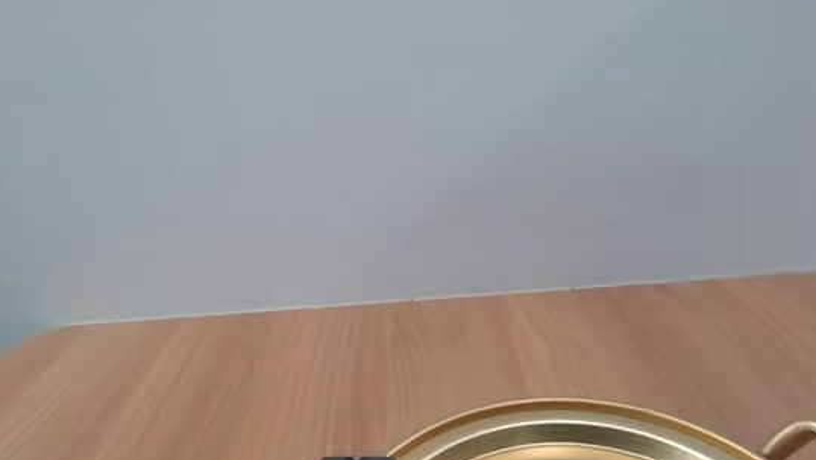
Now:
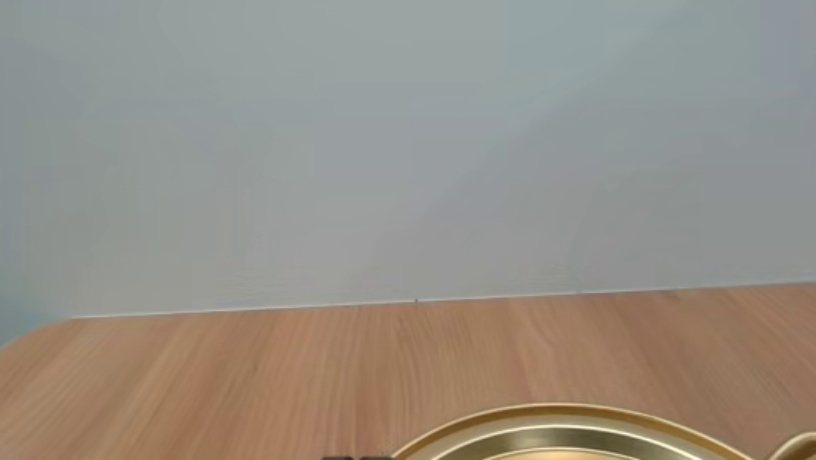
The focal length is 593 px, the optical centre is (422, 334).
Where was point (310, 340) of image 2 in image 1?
[305, 342]
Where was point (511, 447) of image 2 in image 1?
[507, 443]
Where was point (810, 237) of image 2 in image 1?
[802, 227]
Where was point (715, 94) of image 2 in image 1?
[704, 87]
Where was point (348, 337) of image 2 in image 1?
[343, 338]
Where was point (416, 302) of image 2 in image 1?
[411, 301]
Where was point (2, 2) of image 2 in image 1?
out of view
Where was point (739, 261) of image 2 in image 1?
[732, 253]
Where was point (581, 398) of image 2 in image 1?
[577, 393]
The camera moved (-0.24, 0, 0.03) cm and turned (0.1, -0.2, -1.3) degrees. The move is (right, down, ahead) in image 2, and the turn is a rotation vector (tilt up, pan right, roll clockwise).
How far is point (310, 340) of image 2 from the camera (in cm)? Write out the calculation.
Same point in image 1: (305, 342)
Lens distortion: small
With the camera's turn undone = (305, 342) rotated by (-0.1, 0.2, 1.3) degrees = (307, 340)
Parallax in x = 307 - 310 = -3 px, too small to triangulate
Depth by eye ≈ 45.4 cm
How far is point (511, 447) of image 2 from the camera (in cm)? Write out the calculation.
Same point in image 1: (507, 443)
Lens distortion: small
With the camera's turn undone = (507, 443) rotated by (-0.1, 0.2, 1.3) degrees = (507, 446)
Parallax in x = 507 - 511 = -4 px, too small to triangulate
Depth by eye ≈ 24.0 cm
